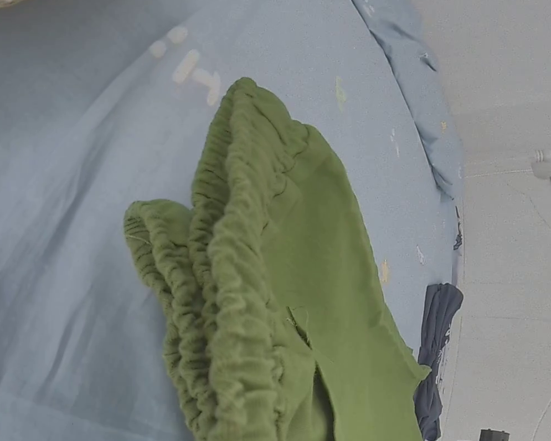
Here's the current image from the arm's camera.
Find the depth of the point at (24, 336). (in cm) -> 7.7
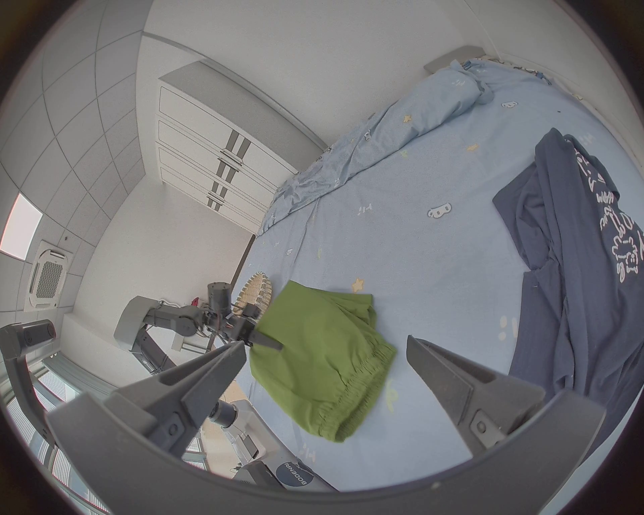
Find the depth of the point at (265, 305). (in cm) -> 62.1
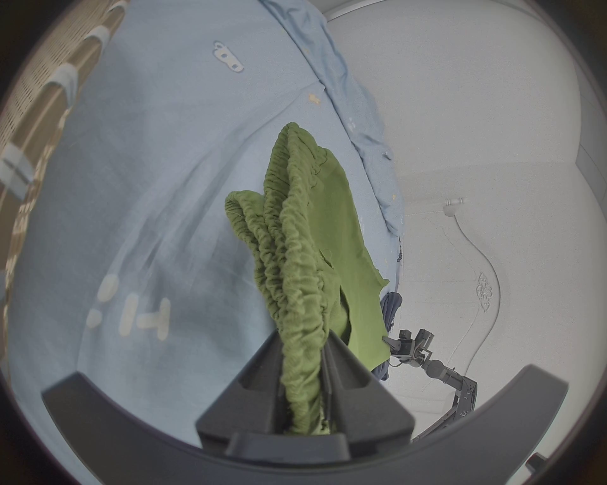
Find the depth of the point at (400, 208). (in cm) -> 72.9
